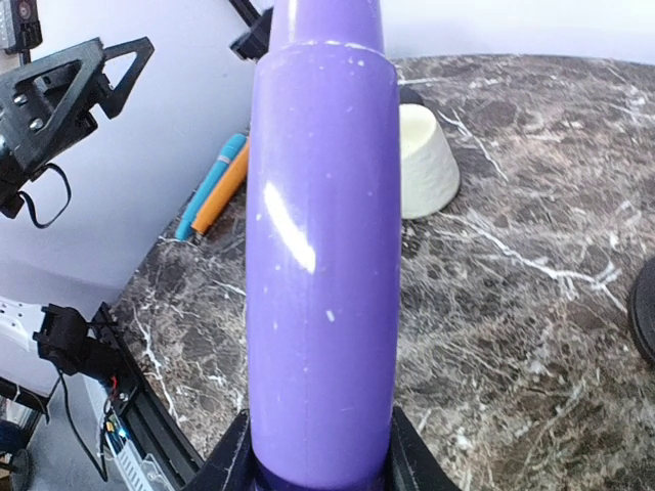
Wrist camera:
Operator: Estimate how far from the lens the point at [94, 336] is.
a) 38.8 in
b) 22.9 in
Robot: b)
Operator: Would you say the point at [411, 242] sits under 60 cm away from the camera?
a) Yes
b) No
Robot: a)
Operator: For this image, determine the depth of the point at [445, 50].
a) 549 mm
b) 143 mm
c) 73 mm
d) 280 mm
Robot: a)
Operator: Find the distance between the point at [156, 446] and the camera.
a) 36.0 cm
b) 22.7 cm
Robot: a)
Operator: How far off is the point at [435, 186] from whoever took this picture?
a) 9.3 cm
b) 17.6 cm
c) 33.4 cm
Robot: c)
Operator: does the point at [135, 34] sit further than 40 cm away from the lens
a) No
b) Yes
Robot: b)
